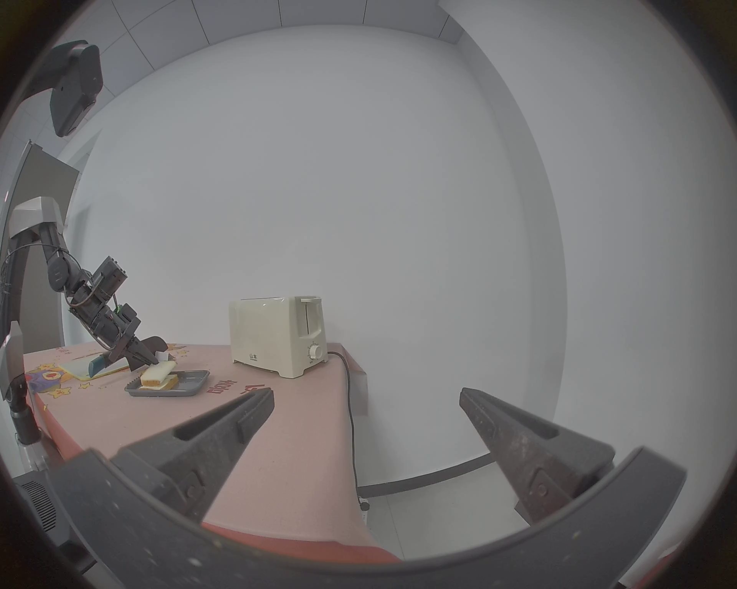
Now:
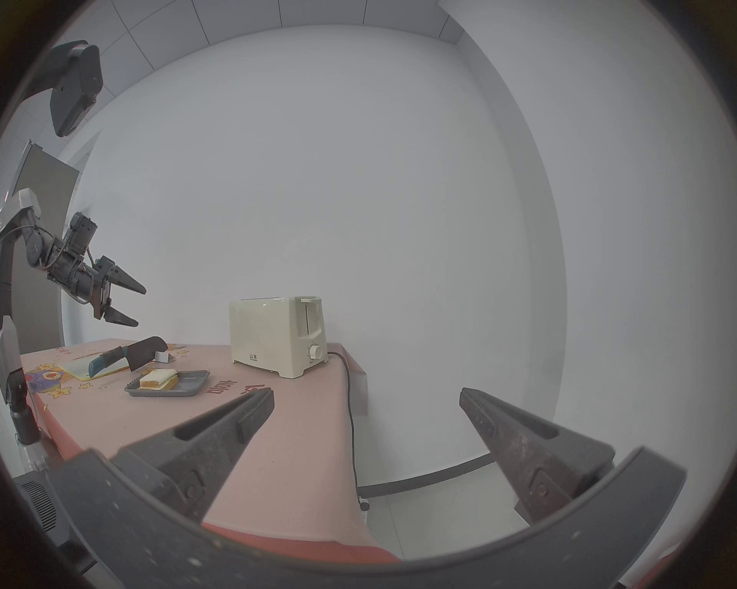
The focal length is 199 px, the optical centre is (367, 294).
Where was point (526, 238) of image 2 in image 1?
[521, 240]
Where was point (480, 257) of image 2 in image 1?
[475, 259]
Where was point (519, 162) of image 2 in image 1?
[515, 165]
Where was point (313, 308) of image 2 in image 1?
[313, 308]
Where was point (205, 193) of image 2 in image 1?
[205, 195]
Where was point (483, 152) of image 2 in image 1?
[479, 156]
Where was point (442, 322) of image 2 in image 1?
[438, 323]
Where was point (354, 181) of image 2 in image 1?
[351, 185]
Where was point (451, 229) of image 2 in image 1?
[447, 232]
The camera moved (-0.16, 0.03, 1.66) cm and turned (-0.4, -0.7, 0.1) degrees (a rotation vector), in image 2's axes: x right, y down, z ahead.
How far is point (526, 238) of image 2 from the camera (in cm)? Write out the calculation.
Match in image 1: (521, 240)
Lens distortion: too large to triangulate
Depth ≈ 72.3 cm
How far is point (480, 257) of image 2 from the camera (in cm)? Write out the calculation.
Match in image 1: (475, 259)
Lens distortion: too large to triangulate
Depth ≈ 70.6 cm
